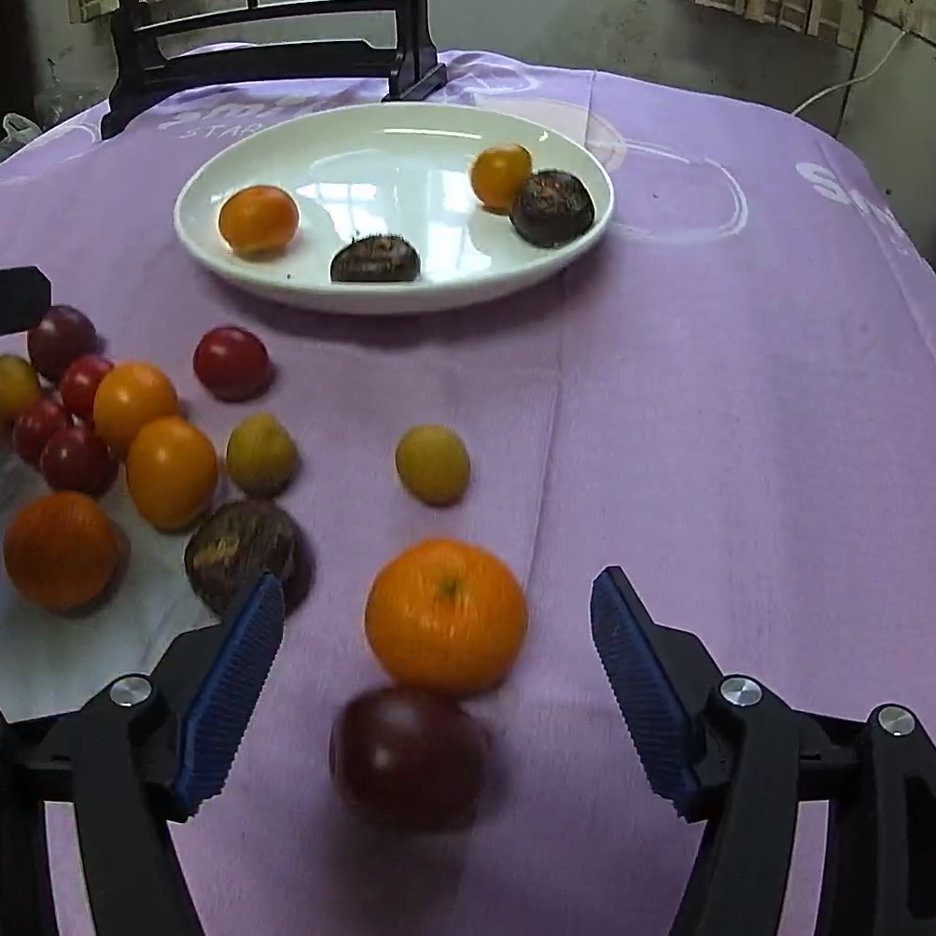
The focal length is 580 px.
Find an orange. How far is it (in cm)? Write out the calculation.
Pixel: (448, 613)
Opposite edges: (368, 597), (523, 635)
Apparent size = sqrt((523 - 368)^2 + (635 - 597)^2) = 160 px
Physical size ≈ 4.2 cm
Distance from the camera = focal length * physical size / apparent size = 580 * 4.2 / 160 = 15.2 cm
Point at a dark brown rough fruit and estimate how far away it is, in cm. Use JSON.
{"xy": [552, 214], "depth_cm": 28.8}
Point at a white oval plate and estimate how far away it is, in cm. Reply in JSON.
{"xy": [381, 167], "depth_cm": 37.0}
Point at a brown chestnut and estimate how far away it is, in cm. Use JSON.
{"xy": [407, 757], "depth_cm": 11.7}
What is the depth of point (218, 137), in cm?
42.6
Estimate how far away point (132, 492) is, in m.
0.186
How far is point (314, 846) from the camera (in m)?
0.126
